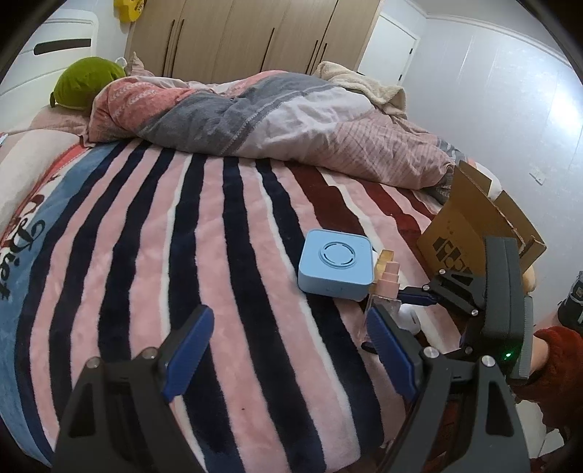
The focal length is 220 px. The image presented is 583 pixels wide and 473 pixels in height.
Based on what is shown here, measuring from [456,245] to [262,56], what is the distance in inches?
79.04

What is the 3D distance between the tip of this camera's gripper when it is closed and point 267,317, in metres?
0.084

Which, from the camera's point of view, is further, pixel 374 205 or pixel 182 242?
pixel 374 205

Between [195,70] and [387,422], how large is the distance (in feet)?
7.209

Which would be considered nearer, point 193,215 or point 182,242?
point 182,242

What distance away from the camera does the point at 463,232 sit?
0.253 m

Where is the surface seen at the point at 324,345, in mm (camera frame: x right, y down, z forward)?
(34, 96, 199)

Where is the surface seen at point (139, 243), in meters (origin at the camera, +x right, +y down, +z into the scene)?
(-0.174, -0.004, 0.216)

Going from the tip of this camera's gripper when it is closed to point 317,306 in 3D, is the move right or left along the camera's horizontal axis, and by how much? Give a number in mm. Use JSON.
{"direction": "right", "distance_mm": 30}

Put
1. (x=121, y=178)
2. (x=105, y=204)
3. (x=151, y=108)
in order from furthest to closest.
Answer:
(x=151, y=108)
(x=121, y=178)
(x=105, y=204)

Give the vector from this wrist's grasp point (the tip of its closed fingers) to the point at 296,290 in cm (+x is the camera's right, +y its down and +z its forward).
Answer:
(0.8, 1.2, 10.4)

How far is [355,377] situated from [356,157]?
0.431 meters

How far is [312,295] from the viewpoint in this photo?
0.236m

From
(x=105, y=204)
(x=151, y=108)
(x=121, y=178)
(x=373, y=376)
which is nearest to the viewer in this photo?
(x=373, y=376)

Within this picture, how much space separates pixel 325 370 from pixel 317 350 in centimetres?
2.1

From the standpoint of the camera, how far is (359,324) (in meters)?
0.225

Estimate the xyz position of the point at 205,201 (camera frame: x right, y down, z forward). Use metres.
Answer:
(-0.119, -0.065, 0.298)

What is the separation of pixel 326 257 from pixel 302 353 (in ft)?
0.337

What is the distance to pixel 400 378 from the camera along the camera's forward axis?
7.1cm

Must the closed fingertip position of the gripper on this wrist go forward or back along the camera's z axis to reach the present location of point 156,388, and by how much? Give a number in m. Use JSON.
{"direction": "back", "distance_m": 0.078}

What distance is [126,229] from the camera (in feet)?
0.724

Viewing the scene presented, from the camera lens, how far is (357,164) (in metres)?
0.465

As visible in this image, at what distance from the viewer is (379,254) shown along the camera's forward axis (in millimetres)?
310

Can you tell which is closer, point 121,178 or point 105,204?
point 105,204

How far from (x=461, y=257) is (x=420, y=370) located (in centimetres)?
28.1

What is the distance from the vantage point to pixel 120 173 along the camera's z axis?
29.6cm

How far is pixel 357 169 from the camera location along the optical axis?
472 millimetres
